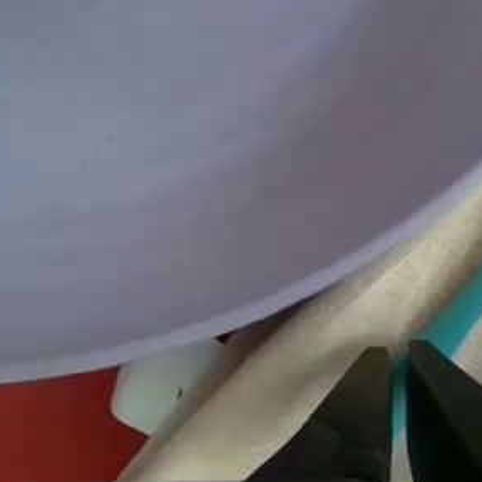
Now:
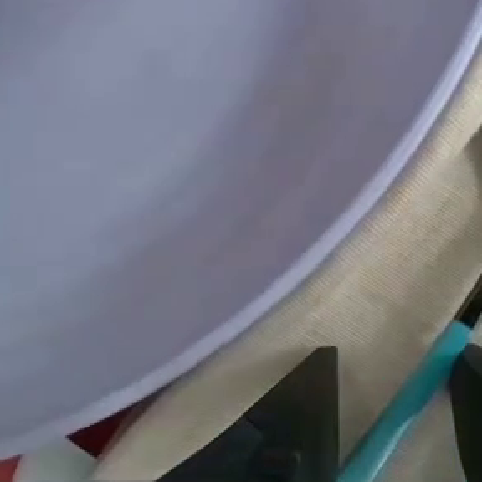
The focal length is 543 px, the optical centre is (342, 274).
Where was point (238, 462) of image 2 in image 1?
on the gripper
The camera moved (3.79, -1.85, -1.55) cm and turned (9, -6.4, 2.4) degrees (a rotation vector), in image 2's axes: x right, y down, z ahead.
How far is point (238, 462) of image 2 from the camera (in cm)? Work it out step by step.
In image 1: it moves with the camera, so can't triangulate
Estimated depth: about 6.1 cm
